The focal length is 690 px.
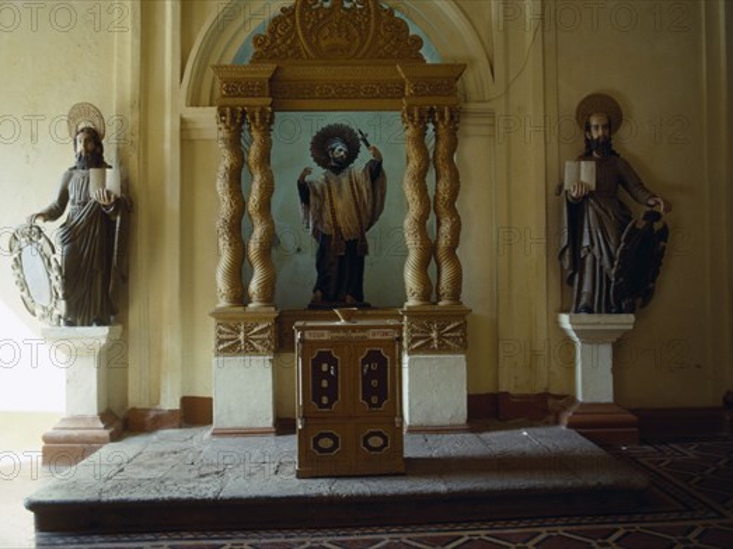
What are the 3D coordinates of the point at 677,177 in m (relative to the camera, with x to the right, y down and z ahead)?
(2.55, -0.80, 5.69)

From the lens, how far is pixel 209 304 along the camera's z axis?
5545 millimetres

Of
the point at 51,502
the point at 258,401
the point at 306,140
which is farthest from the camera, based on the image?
the point at 306,140

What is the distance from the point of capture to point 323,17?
5.49 m

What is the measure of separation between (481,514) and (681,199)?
3.32 m

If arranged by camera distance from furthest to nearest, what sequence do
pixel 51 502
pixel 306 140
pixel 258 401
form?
pixel 306 140 → pixel 258 401 → pixel 51 502

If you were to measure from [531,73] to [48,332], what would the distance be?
427cm

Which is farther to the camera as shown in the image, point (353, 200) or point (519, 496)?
point (353, 200)

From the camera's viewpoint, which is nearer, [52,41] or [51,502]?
[51,502]

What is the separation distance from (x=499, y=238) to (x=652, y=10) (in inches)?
90.3

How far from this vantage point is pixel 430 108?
5353 mm

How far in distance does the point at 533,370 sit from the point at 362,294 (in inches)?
60.4

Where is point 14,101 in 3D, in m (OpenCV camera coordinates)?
(-2.85, -1.40, 5.52)

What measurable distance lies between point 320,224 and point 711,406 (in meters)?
3.53

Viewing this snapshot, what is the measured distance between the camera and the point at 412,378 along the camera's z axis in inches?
205

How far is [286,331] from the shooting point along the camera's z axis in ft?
17.9

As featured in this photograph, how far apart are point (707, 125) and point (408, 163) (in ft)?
8.20

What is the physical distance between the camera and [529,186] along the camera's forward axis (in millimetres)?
5649

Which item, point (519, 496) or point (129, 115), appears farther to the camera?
point (129, 115)

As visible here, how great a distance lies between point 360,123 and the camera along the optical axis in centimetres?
623

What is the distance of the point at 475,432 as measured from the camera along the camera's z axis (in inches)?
204

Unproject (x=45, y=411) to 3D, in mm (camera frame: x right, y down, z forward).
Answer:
(-2584, 1100, 5499)

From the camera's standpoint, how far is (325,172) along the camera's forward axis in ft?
19.2
